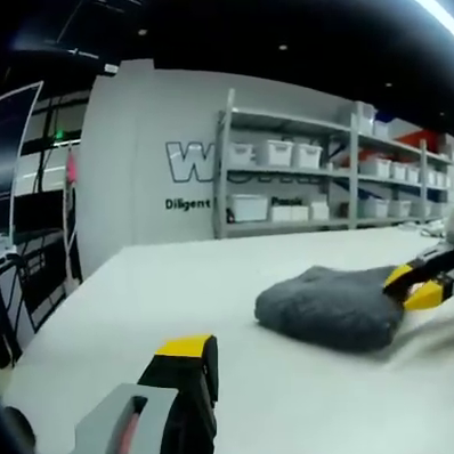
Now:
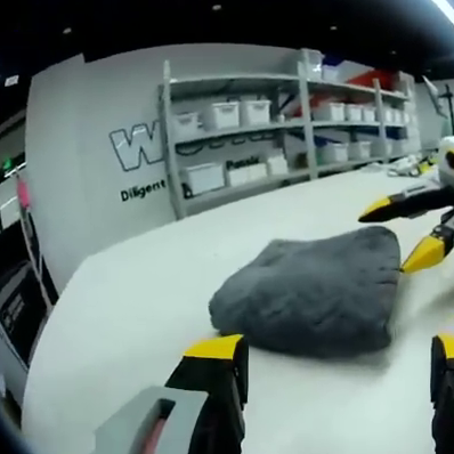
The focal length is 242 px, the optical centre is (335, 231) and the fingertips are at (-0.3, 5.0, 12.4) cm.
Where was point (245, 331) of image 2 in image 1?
[285, 321]
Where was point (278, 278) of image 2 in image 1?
[316, 289]
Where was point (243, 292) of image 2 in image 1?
[287, 294]
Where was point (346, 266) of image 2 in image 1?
[368, 289]
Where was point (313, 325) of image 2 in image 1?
[339, 319]
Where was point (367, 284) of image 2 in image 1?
[382, 301]
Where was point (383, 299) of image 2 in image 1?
[392, 311]
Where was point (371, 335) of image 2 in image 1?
[379, 333]
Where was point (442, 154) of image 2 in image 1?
out of view
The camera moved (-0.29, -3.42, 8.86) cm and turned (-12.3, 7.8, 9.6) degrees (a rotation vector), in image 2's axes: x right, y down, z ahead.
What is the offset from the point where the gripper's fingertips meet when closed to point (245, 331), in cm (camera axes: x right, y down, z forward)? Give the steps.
Match in image 1: (285, 321)
Lens distortion: too large to triangulate
Depth by eye ~ 21.3 cm
Right of the camera ~ -8.8 cm
Down from the camera ~ 9.9 cm
Offset = (right, down, depth) - fingertips = (-8.8, 9.9, 21.3) - (-0.3, 5.0, 12.4) = (-8.5, 4.9, 8.9) cm
Between the fingers? no
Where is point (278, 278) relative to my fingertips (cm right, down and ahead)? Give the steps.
Match in image 1: (316, 289)
Lens distortion: small
With the camera's turn undone = (316, 289) rotated by (12.3, -7.8, -9.6) degrees = (289, 242)
Disparity in y = 242 - 278 = -36 px
Pixels from centre = 242 - 231 = 11 px
Depth = (focal length * move down - pixels from centre * move ahead) / disparity = (242 * (-3.42) - 11 * 8.86) / (-36) = (-827.64 - 97.46) / (-36) = -925.1 / (-36) = 25.7 cm
Right of the camera ~ -6.1 cm
Down from the camera ~ 5.2 cm
Offset = (right, down, depth) - fingertips = (-6.1, 5.2, 25.7) - (-0.3, 5.0, 12.4) = (-5.8, 0.2, 13.3) cm
Between the fingers? no
